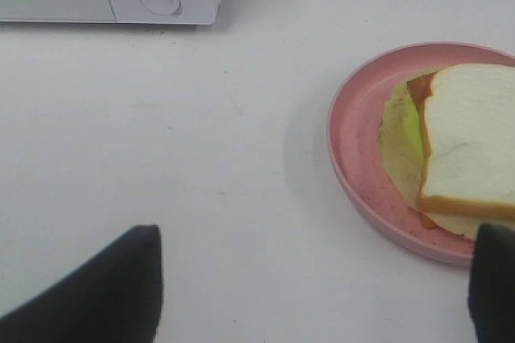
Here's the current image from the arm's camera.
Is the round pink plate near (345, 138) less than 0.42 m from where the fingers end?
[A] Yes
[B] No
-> [A]
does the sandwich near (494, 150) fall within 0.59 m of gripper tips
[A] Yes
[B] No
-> [A]
